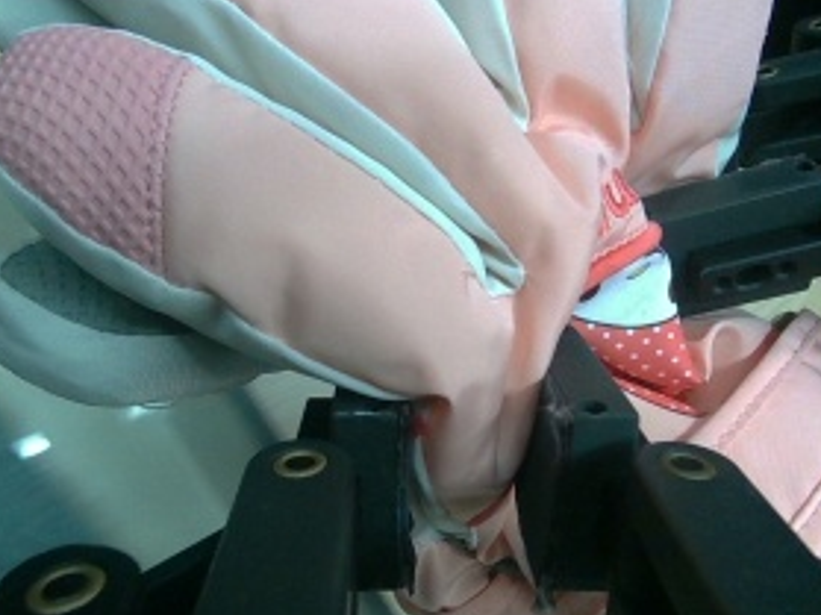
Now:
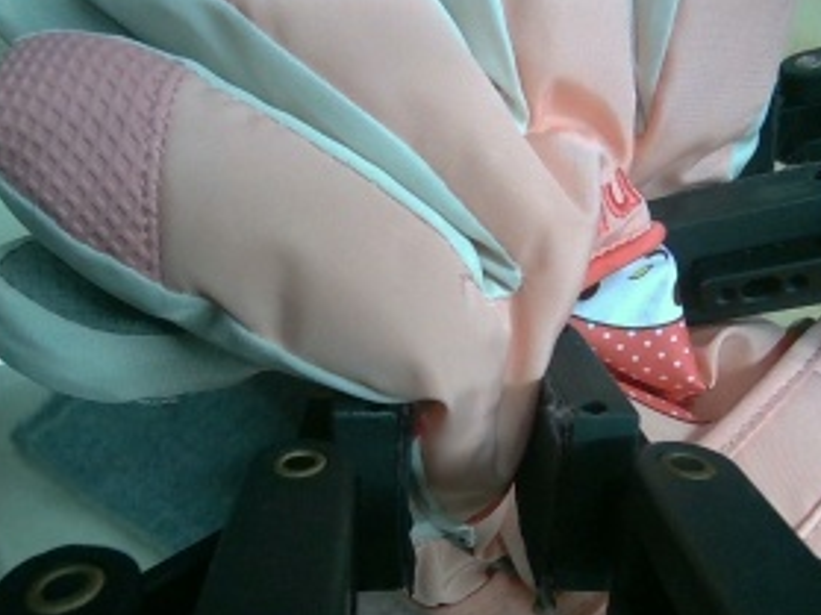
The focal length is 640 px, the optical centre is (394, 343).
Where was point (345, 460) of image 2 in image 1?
on the gripper
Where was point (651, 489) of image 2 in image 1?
on the gripper
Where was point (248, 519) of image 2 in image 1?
on the gripper
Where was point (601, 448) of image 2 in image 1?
on the gripper
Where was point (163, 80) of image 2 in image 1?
moved
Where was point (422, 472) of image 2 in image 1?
moved
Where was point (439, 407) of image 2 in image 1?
moved
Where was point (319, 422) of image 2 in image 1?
on the gripper
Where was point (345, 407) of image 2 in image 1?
on the gripper
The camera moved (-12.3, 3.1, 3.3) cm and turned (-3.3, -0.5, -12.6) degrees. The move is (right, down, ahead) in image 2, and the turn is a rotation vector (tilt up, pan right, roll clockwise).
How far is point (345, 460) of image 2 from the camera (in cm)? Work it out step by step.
Same point in image 1: it moves with the camera, so can't triangulate
Estimated depth ≈ 7.5 cm
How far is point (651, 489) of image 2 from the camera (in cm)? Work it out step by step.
Same point in image 1: it moves with the camera, so can't triangulate
Estimated depth ≈ 6.9 cm
